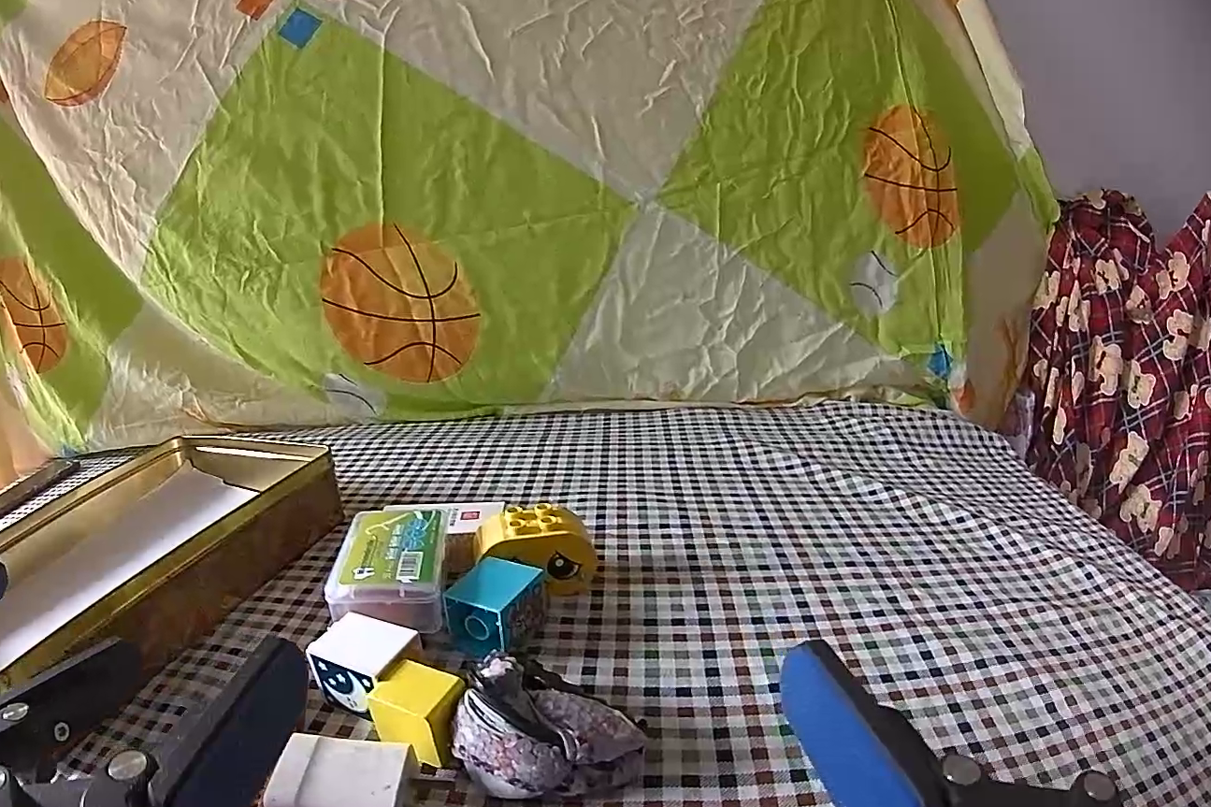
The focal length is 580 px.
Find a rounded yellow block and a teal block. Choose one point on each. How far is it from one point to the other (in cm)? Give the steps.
Rounded yellow block: pixel (541, 540), depth ≈ 28.2 cm
Teal block: pixel (495, 606), depth ≈ 23.8 cm
Gap across the image ≈ 3.0 cm
Depth gap = 28.2 - 23.8 = 4.4 cm
Total distance = √(gap across the image² + depth gap²) = √(3.0² + 4.4²) = 5.3 cm
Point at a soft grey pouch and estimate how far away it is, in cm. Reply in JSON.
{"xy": [546, 737], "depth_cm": 17.0}
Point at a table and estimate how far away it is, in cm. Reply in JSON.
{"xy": [724, 545], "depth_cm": 33.0}
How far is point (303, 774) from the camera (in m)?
0.163
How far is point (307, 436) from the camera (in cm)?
56.4
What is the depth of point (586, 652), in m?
0.253
